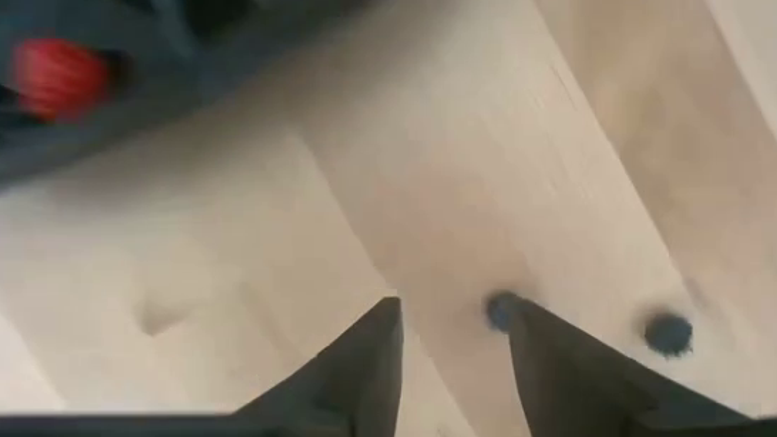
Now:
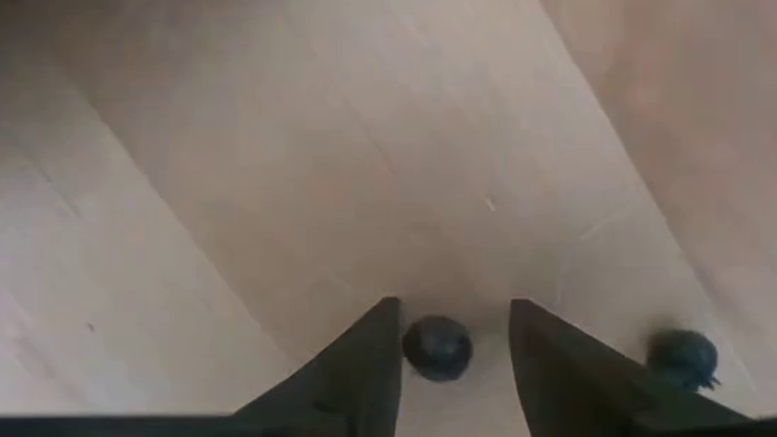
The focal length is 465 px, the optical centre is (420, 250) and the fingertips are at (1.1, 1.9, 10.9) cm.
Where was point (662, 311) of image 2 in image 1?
[659, 302]
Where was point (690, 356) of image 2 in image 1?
[674, 332]
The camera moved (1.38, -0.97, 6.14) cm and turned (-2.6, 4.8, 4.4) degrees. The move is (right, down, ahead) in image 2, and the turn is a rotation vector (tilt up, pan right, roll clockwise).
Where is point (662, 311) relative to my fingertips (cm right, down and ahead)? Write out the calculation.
Match in image 1: (659, 302)
Lens distortion: small
Corrected for the turn = (659, 302) rotated by (2.6, -4.8, -4.4) degrees = (613, 263)
Disparity in x = 613 - 662 = -49 px
Pixels from centre = 613 - 420 = 193 px
Depth = (focal length * move right - pixels from centre * move ahead) / disparity = (465 * 1.38 - 193 * 6.14) / (-49) = (641.7 - 1185.02) / (-49) = -543.32 / (-49) = 11.1 cm
Right of the camera = (x - centre x) * depth / focal length = (662 - 420) * 11.1 / 465 = 5.8 cm
Down from the camera = (y - centre y) * depth / focal length = (311 - 250) * 11.1 / 465 = 1.5 cm
From the fingertips = (right, down, depth) - fingertips = (5.8, 1.5, 11.1) - (1.1, 1.9, 10.9) = (4.7, -0.4, 0.2) cm
Between the fingers? maybe
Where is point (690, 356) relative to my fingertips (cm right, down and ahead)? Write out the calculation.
Match in image 1: (674, 332)
Lens distortion: small
Corrected for the turn = (674, 332) rotated by (2.6, -4.8, -4.4) degrees = (629, 290)
Disparity in y = 290 - 356 = -66 px
Pixels from centre = 290 - 250 = 40 px
Depth = (focal length * move down - pixels from centre * move ahead) / disparity = (465 * (-0.97) - 40 * 6.14) / (-66) = (-451.05 - 245.6) / (-66) = -696.65 / (-66) = 10.6 cm
Right of the camera = (x - centre x) * depth / focal length = (690 - 420) * 10.6 / 465 = 6.2 cm
Down from the camera = (y - centre y) * depth / focal length = (356 - 250) * 10.6 / 465 = 2.4 cm
From the fingertips = (right, down, depth) - fingertips = (6.2, 2.4, 10.6) - (1.1, 1.9, 10.9) = (5.1, 0.5, -0.3) cm
Between the fingers? no
